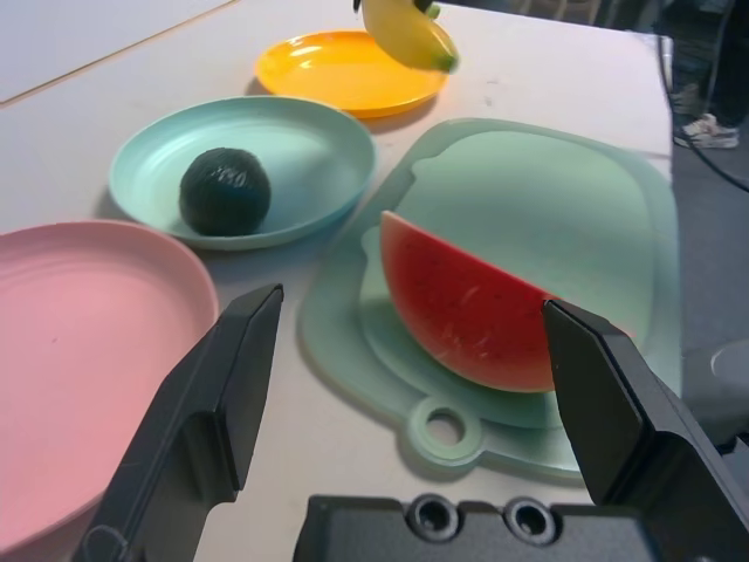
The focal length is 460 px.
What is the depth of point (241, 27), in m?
0.598
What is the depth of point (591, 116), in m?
0.440
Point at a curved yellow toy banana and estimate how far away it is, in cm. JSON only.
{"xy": [404, 32], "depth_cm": 30.2}
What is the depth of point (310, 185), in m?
0.352
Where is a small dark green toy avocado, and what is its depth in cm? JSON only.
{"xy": [225, 186], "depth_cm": 28.3}
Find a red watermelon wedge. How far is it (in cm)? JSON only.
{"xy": [474, 315], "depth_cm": 21.0}
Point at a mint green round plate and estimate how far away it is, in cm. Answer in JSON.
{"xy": [316, 152], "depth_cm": 38.5}
